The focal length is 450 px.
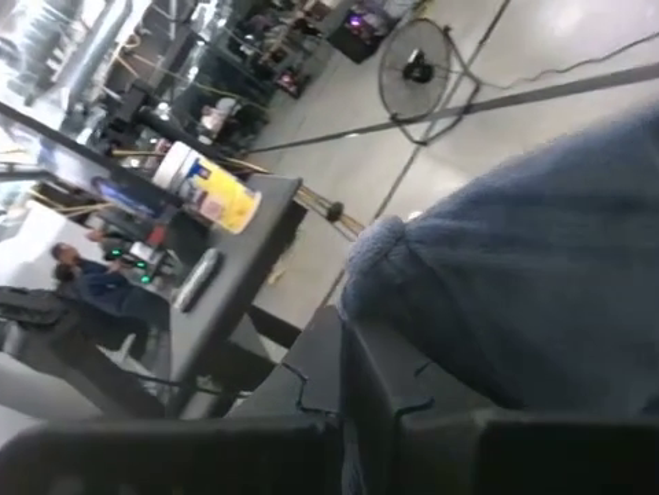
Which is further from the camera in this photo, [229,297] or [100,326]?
[100,326]

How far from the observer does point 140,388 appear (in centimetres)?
49.2

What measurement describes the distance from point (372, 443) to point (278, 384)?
0.022m

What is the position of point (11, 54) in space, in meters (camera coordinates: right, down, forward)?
(-2.655, -1.613, 3.526)

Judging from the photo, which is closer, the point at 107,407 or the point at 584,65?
the point at 107,407

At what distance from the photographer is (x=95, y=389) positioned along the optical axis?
1.511ft

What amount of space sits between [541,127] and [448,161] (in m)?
0.538

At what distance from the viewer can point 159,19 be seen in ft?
15.946

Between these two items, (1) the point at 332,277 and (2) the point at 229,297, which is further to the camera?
(1) the point at 332,277

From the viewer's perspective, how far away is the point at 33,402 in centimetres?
442.6

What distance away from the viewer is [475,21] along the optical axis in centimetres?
295.7

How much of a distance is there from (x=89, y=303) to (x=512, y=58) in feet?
11.493

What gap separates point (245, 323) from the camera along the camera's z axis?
40.14 inches

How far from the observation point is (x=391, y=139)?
3.103 meters

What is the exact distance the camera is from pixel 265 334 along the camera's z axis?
137.2 centimetres

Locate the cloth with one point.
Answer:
(455, 288)

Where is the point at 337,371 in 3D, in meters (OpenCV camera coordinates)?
(0.001, 0.020, 0.072)

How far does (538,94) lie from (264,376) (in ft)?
6.035
